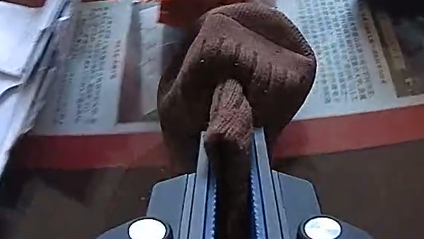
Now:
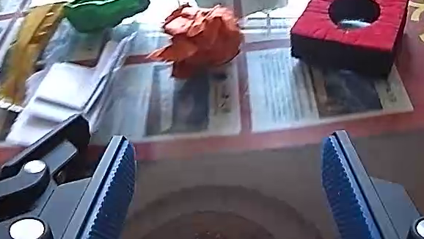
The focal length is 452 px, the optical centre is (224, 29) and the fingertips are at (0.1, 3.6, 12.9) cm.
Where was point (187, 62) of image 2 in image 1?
out of view
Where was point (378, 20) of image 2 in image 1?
out of view
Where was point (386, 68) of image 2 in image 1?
out of view
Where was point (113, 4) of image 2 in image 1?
out of view
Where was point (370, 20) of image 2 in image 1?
out of view
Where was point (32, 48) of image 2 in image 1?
out of view
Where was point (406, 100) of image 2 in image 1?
out of view
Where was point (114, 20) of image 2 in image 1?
out of view
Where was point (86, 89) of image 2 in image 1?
[27, 43]
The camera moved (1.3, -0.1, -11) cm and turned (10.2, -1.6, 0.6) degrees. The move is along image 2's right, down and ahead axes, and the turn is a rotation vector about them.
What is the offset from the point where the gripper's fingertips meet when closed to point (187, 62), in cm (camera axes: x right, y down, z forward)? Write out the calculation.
Match in image 1: out of view, so can't triangulate
Depth by eye ≈ 27.7 cm
Right of the camera = (x − centre x) × depth ÷ focal length = (187 − 224) × 27.7 ÷ 452 = -2.3 cm
Down from the camera = (y − centre y) × depth ÷ focal length = (62 − 29) × 27.7 ÷ 452 = 2.0 cm
From the fingertips = (right, down, depth) − fingertips = (-2.3, 2.0, 27.7) − (0.1, 3.6, 12.9) = (-2.4, -1.6, 14.8) cm
Would the fingertips close on that exact spot? no
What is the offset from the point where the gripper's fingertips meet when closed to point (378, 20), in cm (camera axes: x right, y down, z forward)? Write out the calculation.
Match in image 1: out of view, so can't triangulate
Depth by eye ≈ 27.9 cm
Right of the camera ≈ 9.9 cm
Down from the camera ≈ -0.6 cm
From the fingertips = (right, down, depth) − fingertips = (9.9, -0.6, 27.9) − (0.1, 3.6, 12.9) = (9.8, -4.2, 15.0) cm
Would the fingertips close on that exact spot? no
